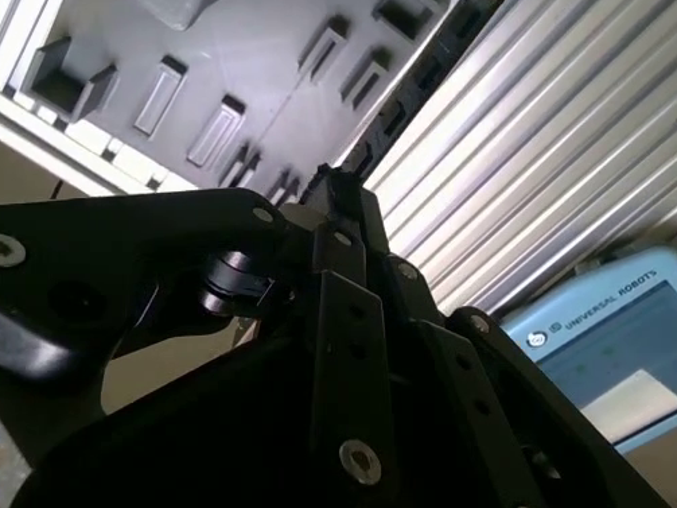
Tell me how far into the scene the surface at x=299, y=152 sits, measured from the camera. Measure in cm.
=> 39.1
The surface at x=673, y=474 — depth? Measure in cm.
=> 195.6
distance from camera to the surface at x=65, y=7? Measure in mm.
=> 335
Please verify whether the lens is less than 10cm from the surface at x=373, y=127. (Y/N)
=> N
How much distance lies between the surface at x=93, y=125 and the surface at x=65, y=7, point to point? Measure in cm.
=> 8.3
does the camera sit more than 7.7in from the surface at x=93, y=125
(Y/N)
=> Y
